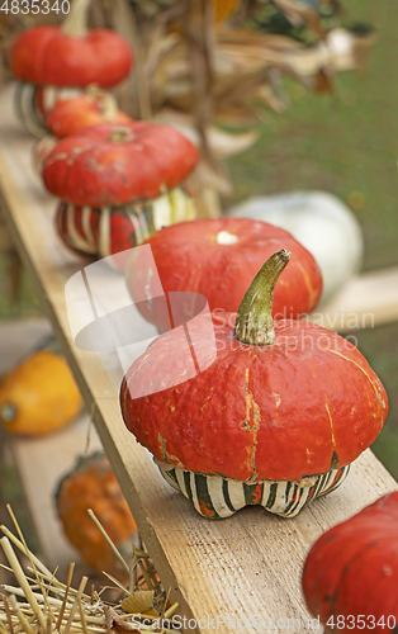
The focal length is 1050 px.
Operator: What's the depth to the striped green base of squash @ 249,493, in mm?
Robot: 690
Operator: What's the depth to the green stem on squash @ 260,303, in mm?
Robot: 685
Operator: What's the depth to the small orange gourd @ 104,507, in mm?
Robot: 1251
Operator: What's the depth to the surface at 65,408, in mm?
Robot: 1510
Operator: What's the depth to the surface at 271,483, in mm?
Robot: 680
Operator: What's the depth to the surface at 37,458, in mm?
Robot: 1513
